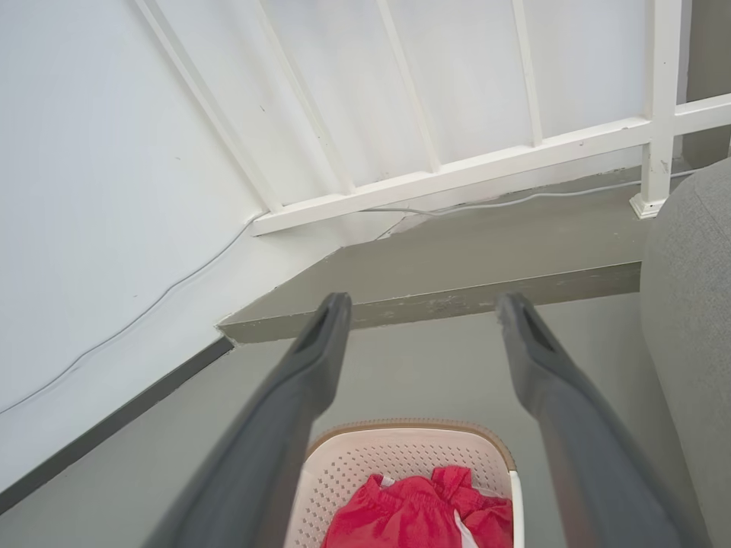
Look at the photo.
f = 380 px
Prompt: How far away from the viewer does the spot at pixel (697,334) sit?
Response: 10.8 inches

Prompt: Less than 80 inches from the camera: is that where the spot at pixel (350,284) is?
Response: yes

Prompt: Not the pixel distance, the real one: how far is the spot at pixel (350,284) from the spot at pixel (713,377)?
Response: 27.4 inches

